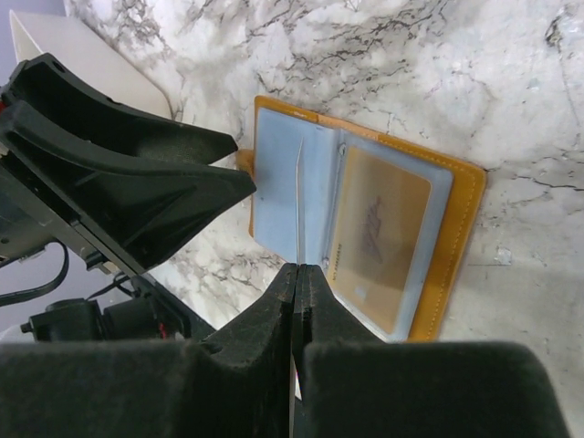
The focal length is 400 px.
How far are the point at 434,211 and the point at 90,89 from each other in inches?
8.07

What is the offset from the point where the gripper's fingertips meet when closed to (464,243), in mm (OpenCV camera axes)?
(73, -9, 21)

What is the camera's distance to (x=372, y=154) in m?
0.20

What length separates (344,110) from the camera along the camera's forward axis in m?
0.21

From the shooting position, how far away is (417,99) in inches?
6.95

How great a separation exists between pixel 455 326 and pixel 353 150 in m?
0.10

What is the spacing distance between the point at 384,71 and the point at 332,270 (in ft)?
0.37

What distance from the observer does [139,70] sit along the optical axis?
44.0cm

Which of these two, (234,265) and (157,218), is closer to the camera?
(157,218)

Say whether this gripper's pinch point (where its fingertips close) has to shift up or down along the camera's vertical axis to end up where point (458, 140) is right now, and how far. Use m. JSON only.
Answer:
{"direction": "up", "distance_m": 0.053}

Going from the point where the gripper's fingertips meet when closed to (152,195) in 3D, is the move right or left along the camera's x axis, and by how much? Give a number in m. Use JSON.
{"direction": "left", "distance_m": 0.077}

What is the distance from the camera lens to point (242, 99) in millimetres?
291

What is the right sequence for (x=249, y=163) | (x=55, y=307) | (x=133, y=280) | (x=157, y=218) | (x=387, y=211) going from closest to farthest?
(x=387, y=211) < (x=157, y=218) < (x=249, y=163) < (x=55, y=307) < (x=133, y=280)

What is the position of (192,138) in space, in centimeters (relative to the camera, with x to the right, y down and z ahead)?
(-6.4, -5.3, 26.5)

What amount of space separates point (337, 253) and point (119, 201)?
12.0 cm

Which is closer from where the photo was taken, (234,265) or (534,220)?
(534,220)

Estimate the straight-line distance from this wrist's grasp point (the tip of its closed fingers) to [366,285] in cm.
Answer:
7.7

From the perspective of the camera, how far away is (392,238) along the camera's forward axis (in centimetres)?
19.5

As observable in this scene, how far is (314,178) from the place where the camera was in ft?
0.77

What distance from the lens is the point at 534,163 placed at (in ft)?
0.47

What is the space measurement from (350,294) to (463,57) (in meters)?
0.13

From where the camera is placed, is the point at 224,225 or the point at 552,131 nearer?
the point at 552,131

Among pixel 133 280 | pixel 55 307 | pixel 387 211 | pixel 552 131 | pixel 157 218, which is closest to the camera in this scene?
pixel 552 131

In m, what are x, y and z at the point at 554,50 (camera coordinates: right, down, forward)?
(0.091, -0.058, 0.130)

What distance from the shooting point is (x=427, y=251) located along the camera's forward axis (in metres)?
0.18

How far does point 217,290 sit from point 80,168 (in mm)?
227

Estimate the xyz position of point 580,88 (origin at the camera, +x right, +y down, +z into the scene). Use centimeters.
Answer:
(9.7, -4.4, 12.6)
